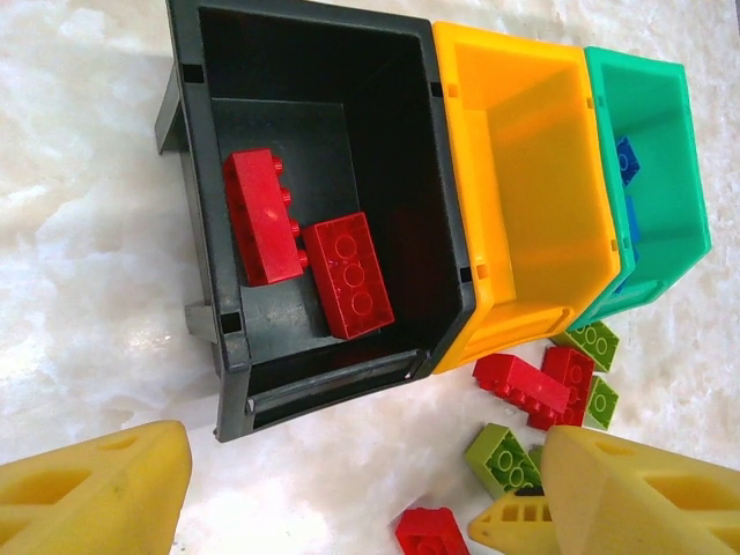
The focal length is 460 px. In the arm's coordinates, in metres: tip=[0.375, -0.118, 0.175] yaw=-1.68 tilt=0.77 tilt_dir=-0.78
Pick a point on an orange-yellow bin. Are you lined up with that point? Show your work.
Orange-yellow bin: pixel (463, 174)
Going straight down, the gripper lands at: (237, 394)
Error right in the picture ≈ 0.098 m
Error up in the picture ≈ 0.100 m
Picture right, in the arm's axes = (cos(yaw), sin(yaw)) = (cos(-1.68), sin(-1.68)) = (-0.109, -0.994)
Picture up, in the arm's axes = (-sin(yaw), cos(yaw)) = (0.994, -0.109)
Move = error right · picture right + error up · picture up = 0.098 · (-0.109, -0.994) + 0.100 · (0.994, -0.109) = (0.089, -0.108) m
Target = tip + move = (0.375, -0.118) + (0.089, -0.108) = (0.464, -0.226) m
Length of the move = √(0.089² + (-0.108)²) = 0.140 m
Lined up (within 0.02 m)? 0.140 ≥ 0.02, so no
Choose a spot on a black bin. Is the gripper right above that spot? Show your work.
Black bin: pixel (214, 208)
Going straight down, the gripper lands at: (237, 394)
Error right in the picture ≈ -0.015 m
Error up in the picture ≈ 0.068 m
Picture right, in the arm's axes = (cos(yaw), sin(yaw)) = (cos(-1.68), sin(-1.68)) = (-0.109, -0.994)
Picture up, in the arm's axes = (-sin(yaw), cos(yaw)) = (0.994, -0.109)
Move = error right · picture right + error up · picture up = -0.015 · (-0.109, -0.994) + 0.068 · (0.994, -0.109) = (0.069, 0.007) m
Target = tip + move = (0.375, -0.118) + (0.069, 0.007) = (0.444, -0.111) m
Length of the move = √(0.069² + 0.007²) = 0.069 m
Lined up (within 0.02 m)? 0.069 ≥ 0.02, so no
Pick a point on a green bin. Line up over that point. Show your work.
Green bin: pixel (682, 150)
Going straight down, the gripper lands at: (237, 394)
Error right in the picture ≈ 0.320 m
Error up in the picture ≈ 0.163 m
Picture right, in the arm's axes = (cos(yaw), sin(yaw)) = (cos(-1.68), sin(-1.68)) = (-0.109, -0.994)
Picture up, in the arm's axes = (-sin(yaw), cos(yaw)) = (0.994, -0.109)
Move = error right · picture right + error up · picture up = 0.320 · (-0.109, -0.994) + 0.163 · (0.994, -0.109) = (0.127, -0.336) m
Target = tip + move = (0.375, -0.118) + (0.127, -0.336) = (0.502, -0.454) m
Length of the move = √(0.127² + (-0.336)²) = 0.359 m
Lined up before the move (within 0.02 m)? 0.359 ≥ 0.02, so no
